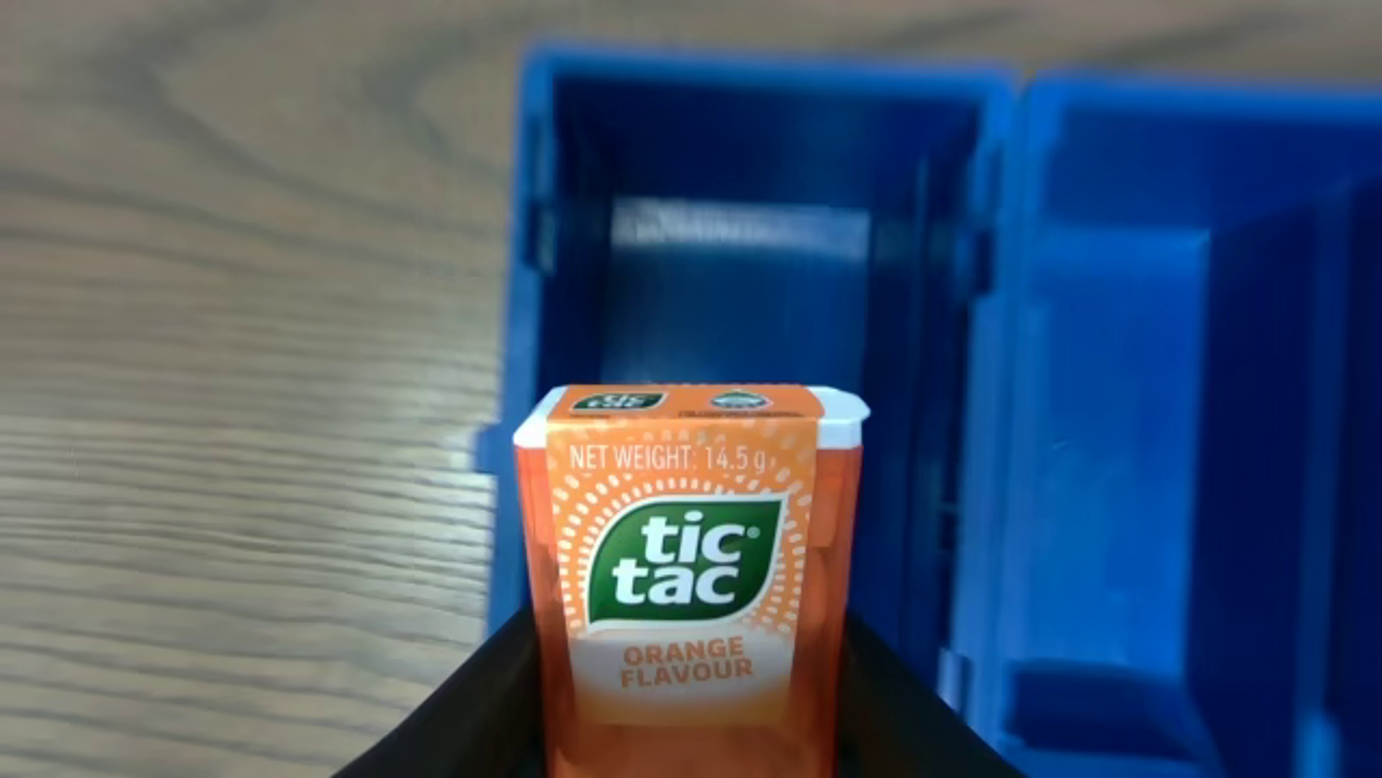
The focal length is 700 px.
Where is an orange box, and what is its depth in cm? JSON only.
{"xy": [687, 483], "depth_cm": 6.9}
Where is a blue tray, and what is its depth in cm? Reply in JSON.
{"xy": [1067, 269], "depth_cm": 20.9}
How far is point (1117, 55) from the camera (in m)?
0.215
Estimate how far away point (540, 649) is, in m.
0.083
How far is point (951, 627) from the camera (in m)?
0.133
